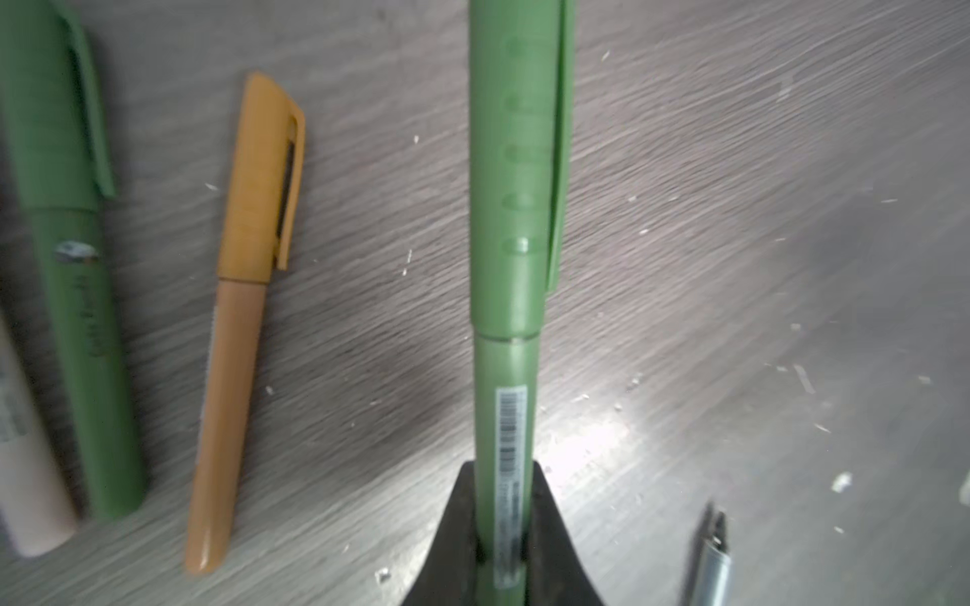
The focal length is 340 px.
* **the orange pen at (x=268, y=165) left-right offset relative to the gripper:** 68 mm left
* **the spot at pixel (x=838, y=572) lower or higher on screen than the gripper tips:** lower
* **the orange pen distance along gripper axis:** 47 mm
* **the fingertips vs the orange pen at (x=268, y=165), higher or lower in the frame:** lower
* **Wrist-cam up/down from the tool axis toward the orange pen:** up
